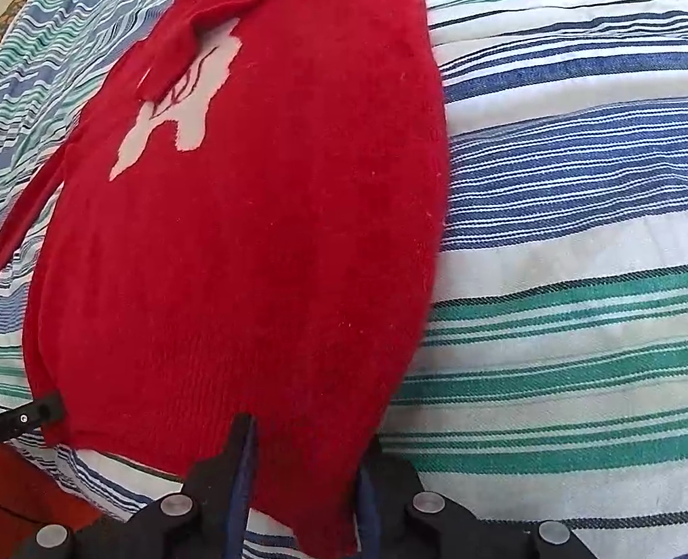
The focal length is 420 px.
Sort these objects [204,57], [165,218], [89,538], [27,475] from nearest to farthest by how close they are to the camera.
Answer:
[89,538], [165,218], [204,57], [27,475]

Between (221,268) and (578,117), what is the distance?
5.42 inches

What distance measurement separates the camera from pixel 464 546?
62 millimetres

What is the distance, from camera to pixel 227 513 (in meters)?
0.071

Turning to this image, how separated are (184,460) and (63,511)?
0.377 metres

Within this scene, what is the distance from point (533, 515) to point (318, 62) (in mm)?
190

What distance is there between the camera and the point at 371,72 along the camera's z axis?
6.04 inches

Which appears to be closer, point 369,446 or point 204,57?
point 369,446

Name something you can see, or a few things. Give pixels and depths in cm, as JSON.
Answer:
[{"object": "sweater", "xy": [251, 230], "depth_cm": 15.3}, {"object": "striped bedspread", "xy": [631, 273], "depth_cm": 8.9}]

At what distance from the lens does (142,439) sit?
0.500 ft

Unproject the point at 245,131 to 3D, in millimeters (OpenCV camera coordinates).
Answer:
(-44, -69, 182)

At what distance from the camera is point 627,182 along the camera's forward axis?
98 mm

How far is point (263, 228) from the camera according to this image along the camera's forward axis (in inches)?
5.90

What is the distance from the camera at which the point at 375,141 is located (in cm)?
13.8

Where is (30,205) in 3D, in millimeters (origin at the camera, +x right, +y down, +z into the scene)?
(-381, -103, 407)

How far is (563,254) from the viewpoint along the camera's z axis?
10.1 cm

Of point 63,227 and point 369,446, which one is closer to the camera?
point 369,446

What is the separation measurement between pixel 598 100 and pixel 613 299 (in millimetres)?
68
